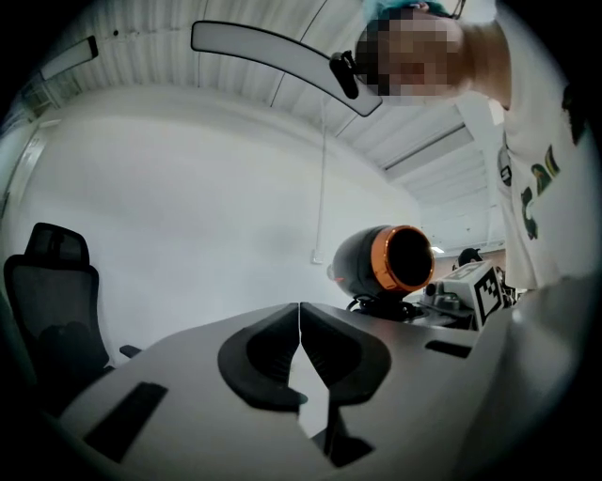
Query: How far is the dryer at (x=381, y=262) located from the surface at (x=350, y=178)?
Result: In the real scene, the dryer at (x=381, y=262) and the surface at (x=350, y=178) are separated by 1268 mm, point to point.
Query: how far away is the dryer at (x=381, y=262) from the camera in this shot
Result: The camera is separated from the dryer at (x=381, y=262) by 103 mm.
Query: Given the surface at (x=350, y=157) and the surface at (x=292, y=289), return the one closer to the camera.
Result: Between the surface at (x=350, y=157) and the surface at (x=292, y=289), the one more in the foreground is the surface at (x=292, y=289).
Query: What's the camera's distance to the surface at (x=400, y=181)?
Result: Seen from the camera, the surface at (x=400, y=181) lies at a depth of 1483 mm.
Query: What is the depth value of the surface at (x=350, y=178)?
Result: The estimated depth of the surface at (x=350, y=178) from the camera is 1175 mm.
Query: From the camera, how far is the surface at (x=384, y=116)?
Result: The camera depth at the surface at (x=384, y=116) is 902 mm.
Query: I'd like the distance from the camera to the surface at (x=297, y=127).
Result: From where the picture was taken, the surface at (x=297, y=127) is about 1025 mm away.
